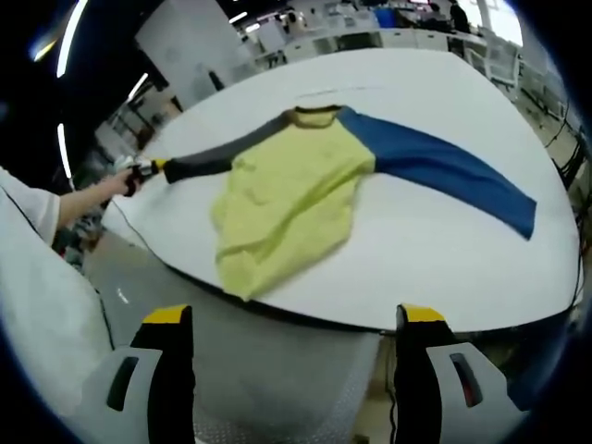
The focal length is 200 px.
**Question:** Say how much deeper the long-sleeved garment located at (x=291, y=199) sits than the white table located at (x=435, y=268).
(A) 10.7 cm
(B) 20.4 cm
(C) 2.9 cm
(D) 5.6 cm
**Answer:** (A) 10.7 cm

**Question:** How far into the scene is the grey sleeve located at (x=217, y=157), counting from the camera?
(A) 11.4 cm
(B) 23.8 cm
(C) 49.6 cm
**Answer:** (C) 49.6 cm

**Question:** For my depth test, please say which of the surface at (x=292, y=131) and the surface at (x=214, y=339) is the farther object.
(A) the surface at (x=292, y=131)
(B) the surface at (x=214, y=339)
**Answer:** (A) the surface at (x=292, y=131)

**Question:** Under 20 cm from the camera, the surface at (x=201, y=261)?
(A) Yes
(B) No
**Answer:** (B) No

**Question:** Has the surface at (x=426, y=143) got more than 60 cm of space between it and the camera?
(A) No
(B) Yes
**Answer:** (A) No

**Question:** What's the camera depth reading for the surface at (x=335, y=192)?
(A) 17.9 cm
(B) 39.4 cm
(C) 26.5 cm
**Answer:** (C) 26.5 cm

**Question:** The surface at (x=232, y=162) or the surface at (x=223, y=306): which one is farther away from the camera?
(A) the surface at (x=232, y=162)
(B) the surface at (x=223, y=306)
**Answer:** (A) the surface at (x=232, y=162)

